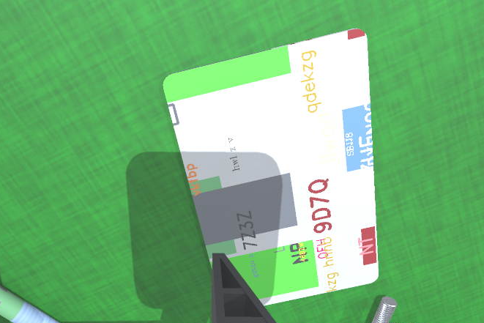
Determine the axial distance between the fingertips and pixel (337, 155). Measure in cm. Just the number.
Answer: 4.1
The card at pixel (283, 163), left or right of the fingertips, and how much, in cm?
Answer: right: 5.5
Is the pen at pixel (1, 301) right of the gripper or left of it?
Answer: left
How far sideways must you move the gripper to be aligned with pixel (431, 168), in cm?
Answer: right: 10.0
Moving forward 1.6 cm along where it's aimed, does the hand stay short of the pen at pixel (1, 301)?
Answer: Yes.
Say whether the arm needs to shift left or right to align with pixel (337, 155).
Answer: right
